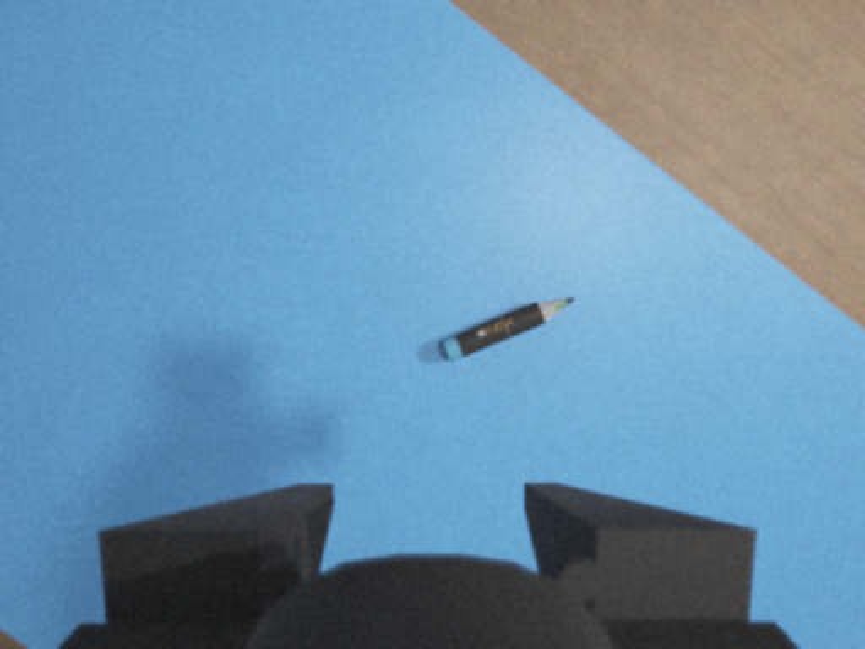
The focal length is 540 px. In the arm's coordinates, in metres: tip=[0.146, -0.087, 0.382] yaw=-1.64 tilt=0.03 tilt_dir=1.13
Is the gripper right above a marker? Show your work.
Marker: pixel (502, 328)
Spot straight below the gripper: (438, 327)
Gap right in the picture ≈ 0.045 m
Gap up in the picture ≈ 0.001 m
Picture right, in the arm's axes = (cos(yaw), sin(yaw)) = (cos(-1.64), sin(-1.64)) = (-0.069, -0.998)
Picture up, in the arm's axes = (-sin(yaw), cos(yaw)) = (0.998, -0.069)
Move = gap right × picture right + gap up × picture up = 0.045 × (-0.069, -0.998) + 0.001 × (0.998, -0.069) = (-0.002, -0.045) m
Goal = tip + move = (0.146, -0.087) + (-0.002, -0.045) = (0.144, -0.132) m
Distance to move = √((-0.002)² + (-0.045)²) = 0.045 m
Lined up (within 0.02 m)? 0.045 ≥ 0.02, so no
